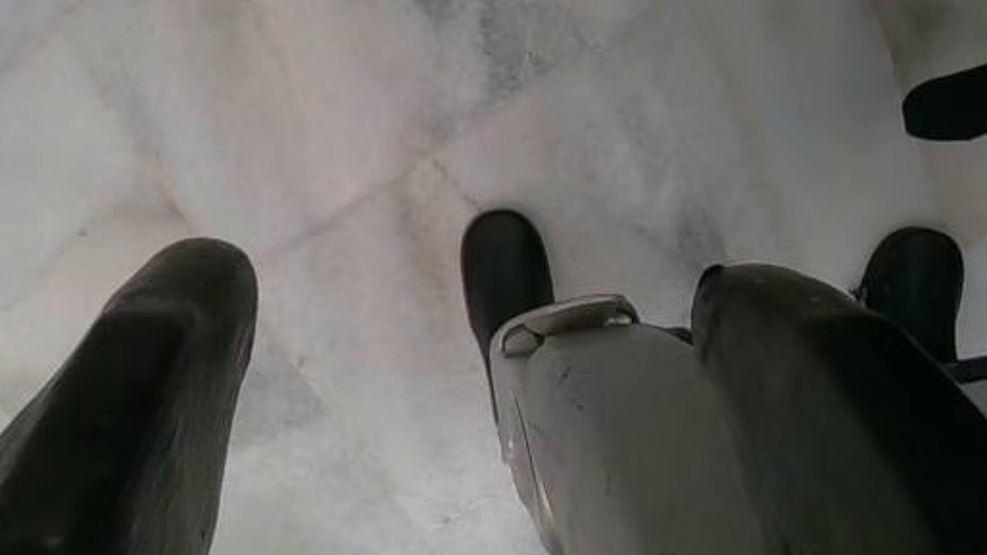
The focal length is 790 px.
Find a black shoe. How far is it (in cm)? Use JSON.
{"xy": [505, 271], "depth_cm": 61.0}
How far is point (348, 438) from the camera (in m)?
0.672
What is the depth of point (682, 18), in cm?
62.2
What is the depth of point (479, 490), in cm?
66.9
